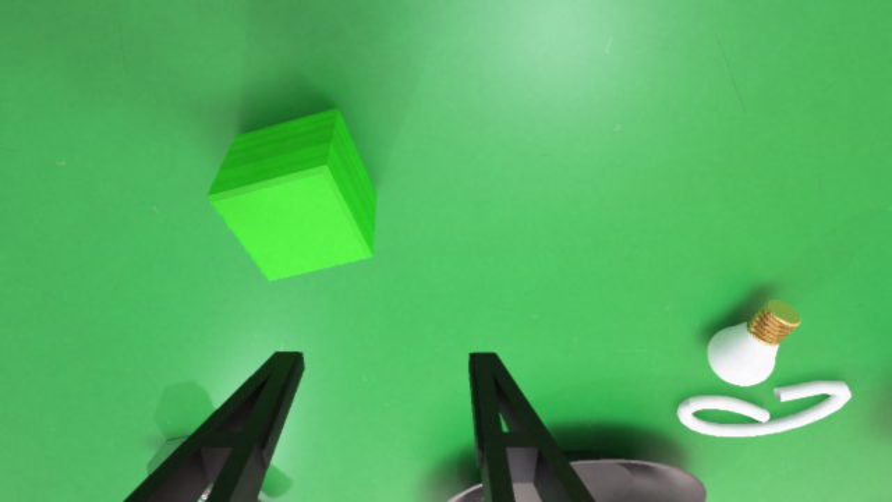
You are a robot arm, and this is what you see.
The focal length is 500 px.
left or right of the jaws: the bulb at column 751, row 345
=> right
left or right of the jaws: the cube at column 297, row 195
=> left
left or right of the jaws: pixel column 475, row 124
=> right
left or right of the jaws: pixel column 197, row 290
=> left
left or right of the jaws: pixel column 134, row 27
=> left
